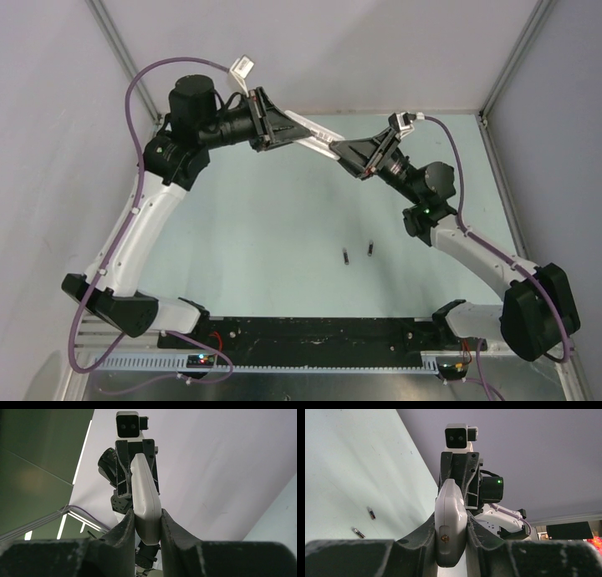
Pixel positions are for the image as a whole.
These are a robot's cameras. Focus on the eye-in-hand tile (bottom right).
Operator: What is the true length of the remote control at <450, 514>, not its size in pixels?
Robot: Roughly 7.2cm at its longest.
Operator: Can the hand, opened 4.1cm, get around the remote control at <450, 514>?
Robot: yep
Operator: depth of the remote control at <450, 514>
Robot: That's 9.9cm.
